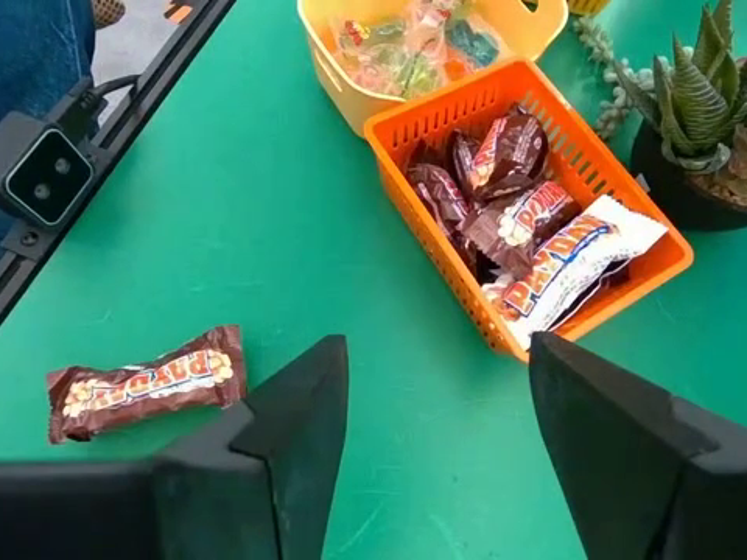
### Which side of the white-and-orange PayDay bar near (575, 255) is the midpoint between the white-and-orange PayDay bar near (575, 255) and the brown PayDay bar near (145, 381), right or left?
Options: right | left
left

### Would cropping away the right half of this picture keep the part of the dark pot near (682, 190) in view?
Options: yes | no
no

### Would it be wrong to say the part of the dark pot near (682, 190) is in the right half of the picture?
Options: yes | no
no

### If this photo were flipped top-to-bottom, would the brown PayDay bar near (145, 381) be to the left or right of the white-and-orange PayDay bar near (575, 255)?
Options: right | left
left

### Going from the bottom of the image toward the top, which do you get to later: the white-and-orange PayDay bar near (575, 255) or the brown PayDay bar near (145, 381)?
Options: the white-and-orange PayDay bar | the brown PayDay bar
the white-and-orange PayDay bar

